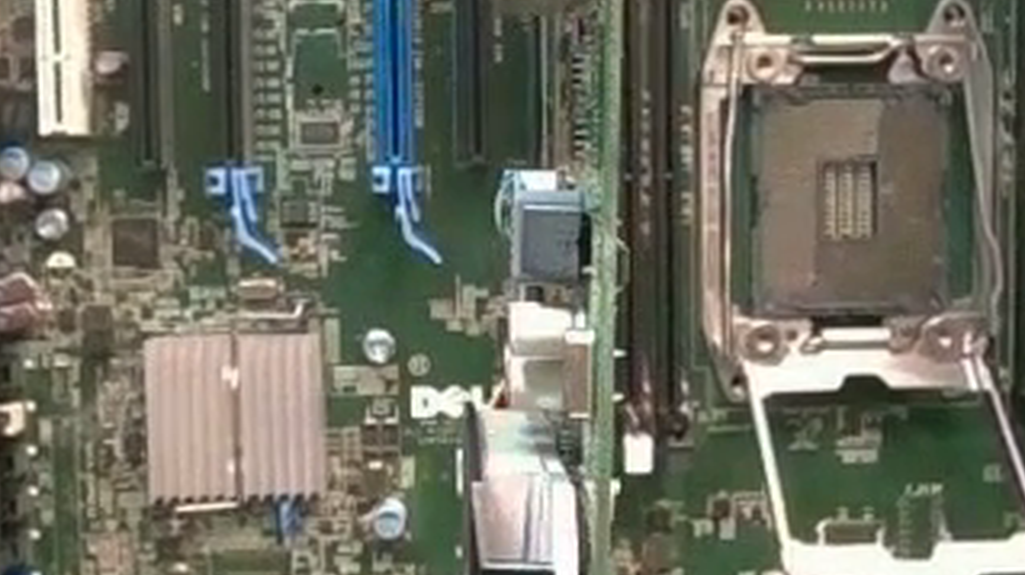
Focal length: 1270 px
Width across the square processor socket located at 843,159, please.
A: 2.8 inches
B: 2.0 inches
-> B: 2.0 inches
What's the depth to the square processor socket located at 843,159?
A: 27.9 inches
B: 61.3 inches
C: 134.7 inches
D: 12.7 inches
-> D: 12.7 inches
